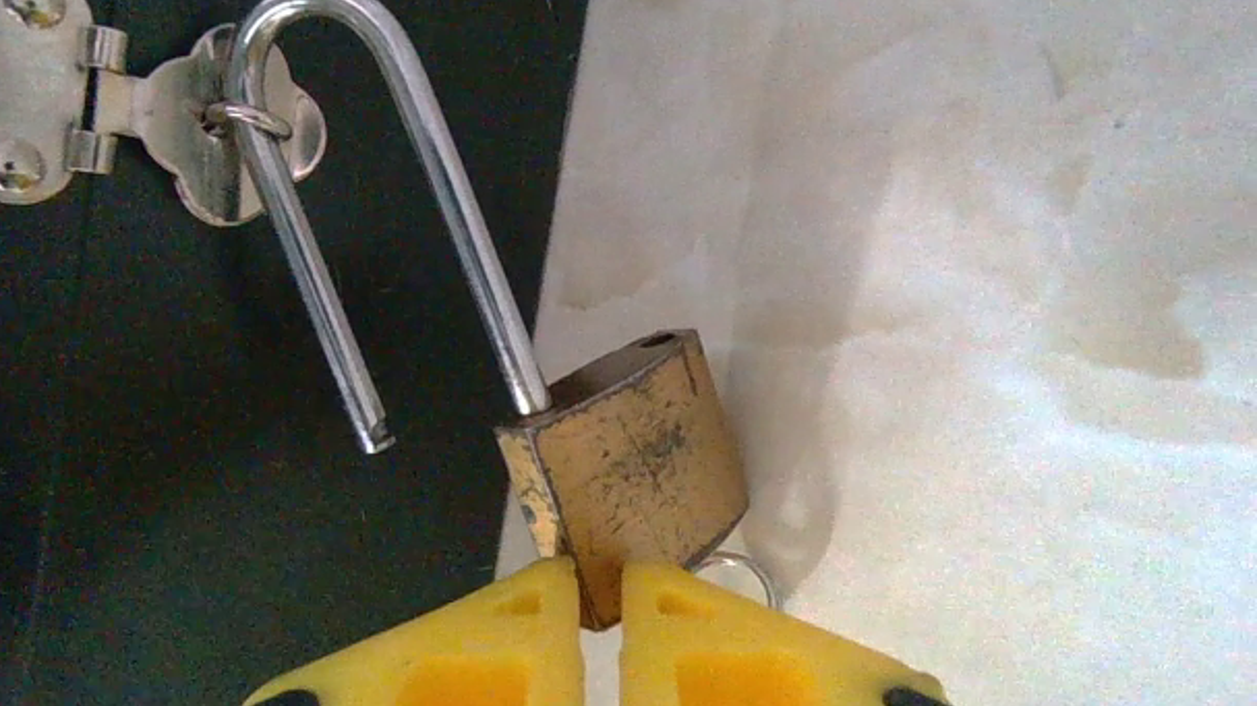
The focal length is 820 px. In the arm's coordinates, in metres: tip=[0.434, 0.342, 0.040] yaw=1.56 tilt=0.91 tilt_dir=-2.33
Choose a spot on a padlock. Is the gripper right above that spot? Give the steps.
Padlock: pixel (624, 464)
Spot straight below the gripper: (727, 568)
Offset right in the image ≈ 0.002 m
Offset up in the image ≈ 0.016 m
Image right, in the arm's axes = (cos(yaw), sin(yaw)) = (cos(1.56), sin(1.56)) = (0.011, 1.000)
Image up, in the arm's axes = (-sin(yaw), cos(yaw)) = (-1.000, 0.011)
Move = offset right * image right + offset up * image up = 0.002 * (0.011, 1.000) + 0.016 * (-1.000, 0.011) = (-0.016, 0.002) m
New position = tip + move = (0.434, 0.342) + (-0.016, 0.002) = (0.418, 0.344) m
Length of the move = sqrt((-0.016)^2 + 0.002^2) = 0.016 m
Lined up (within 0.02 m)? 0.016 < 0.02, so yes
